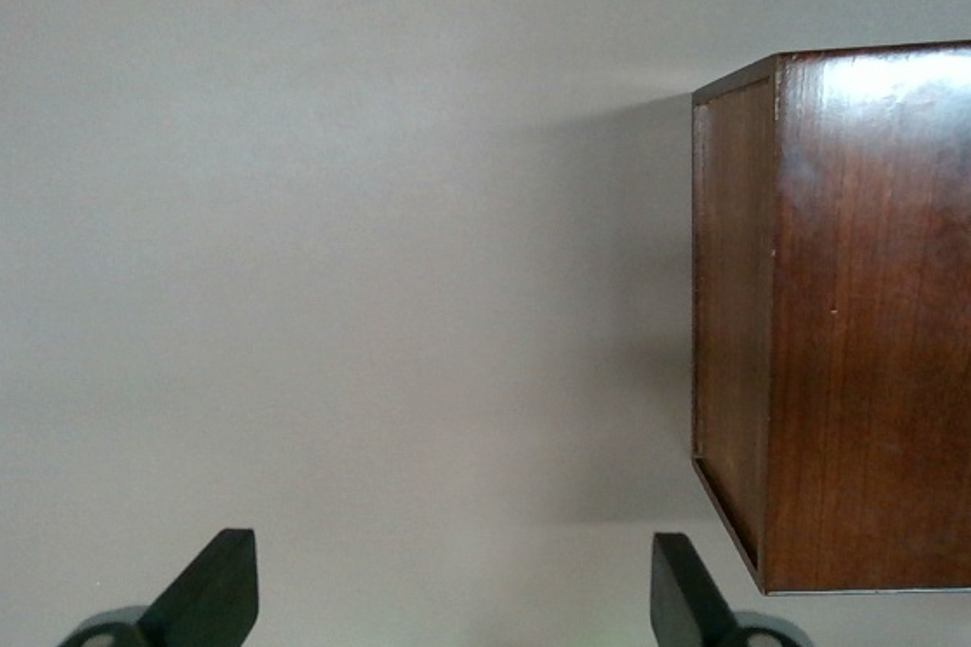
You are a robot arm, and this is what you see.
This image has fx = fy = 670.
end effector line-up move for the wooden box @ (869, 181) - 22.6cm to the right / 11.9cm up
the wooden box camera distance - 38.6cm
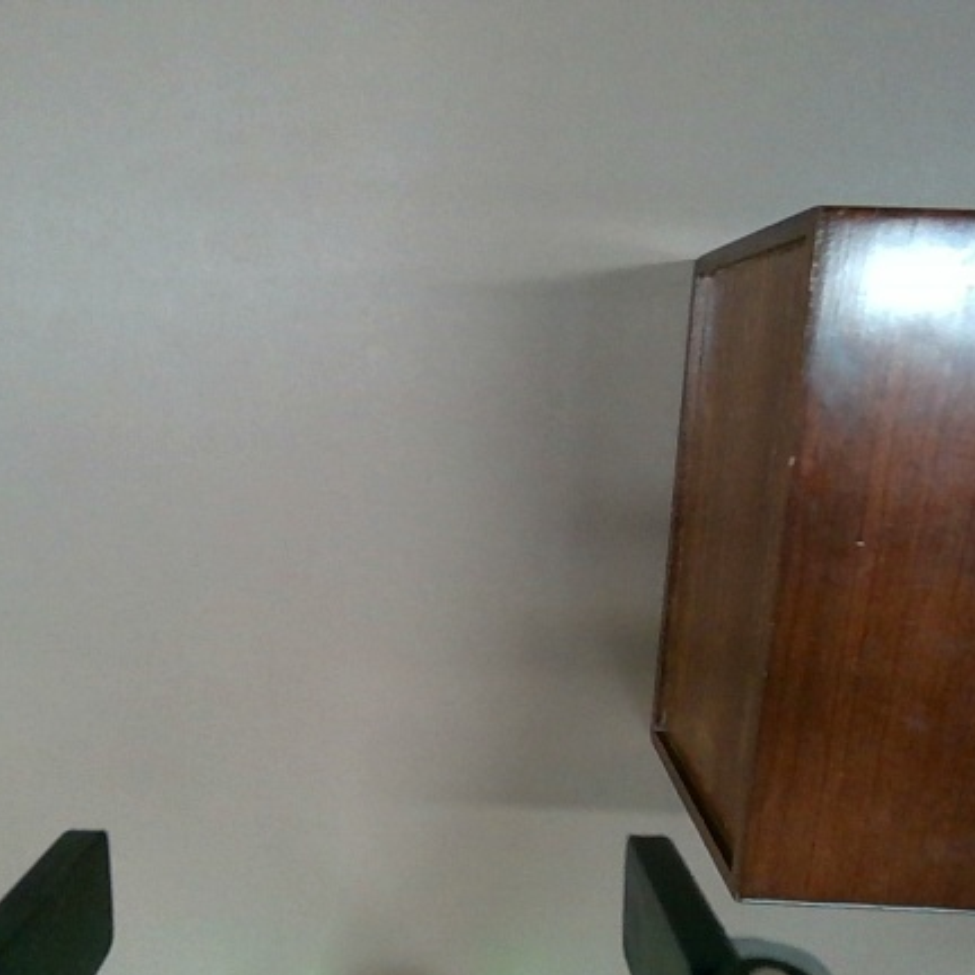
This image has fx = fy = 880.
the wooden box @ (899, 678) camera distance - 42.3cm
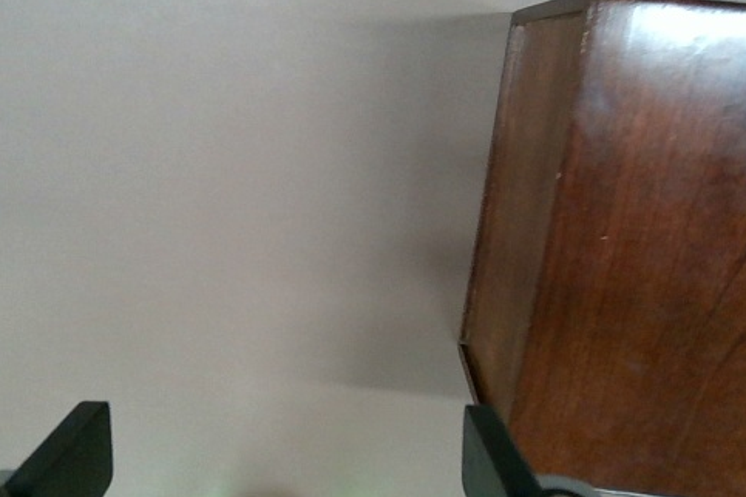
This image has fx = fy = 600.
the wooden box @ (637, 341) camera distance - 40.4cm
